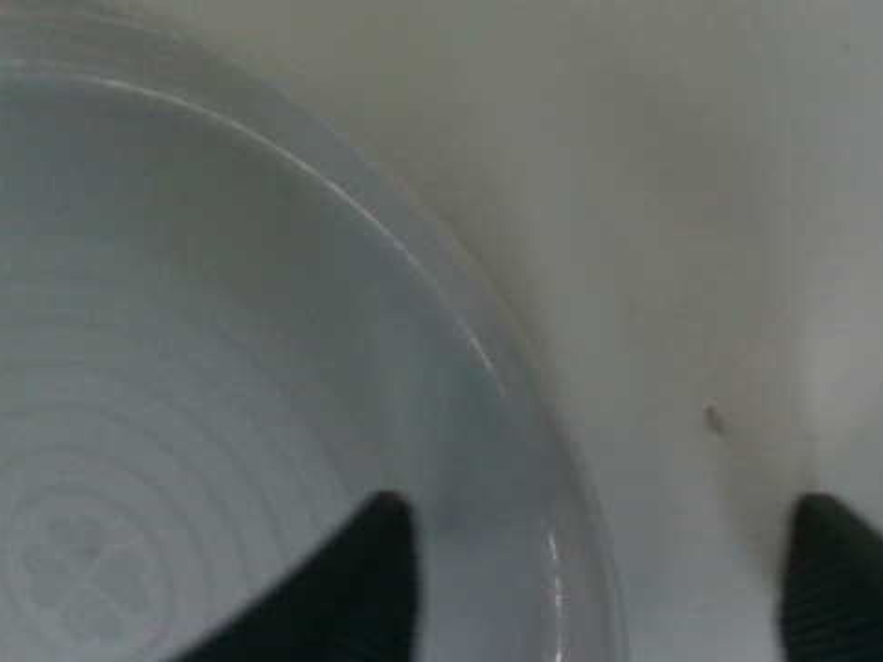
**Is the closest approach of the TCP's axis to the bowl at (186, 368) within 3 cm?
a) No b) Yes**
a)

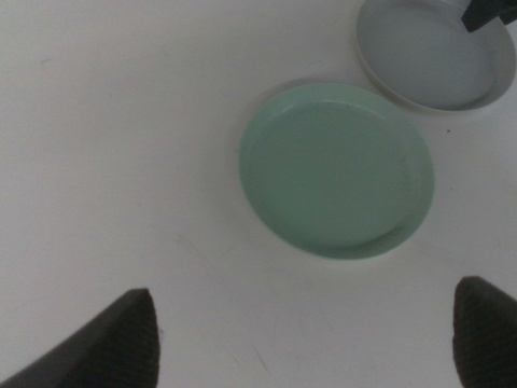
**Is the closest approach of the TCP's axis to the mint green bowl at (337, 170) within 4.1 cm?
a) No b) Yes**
a)

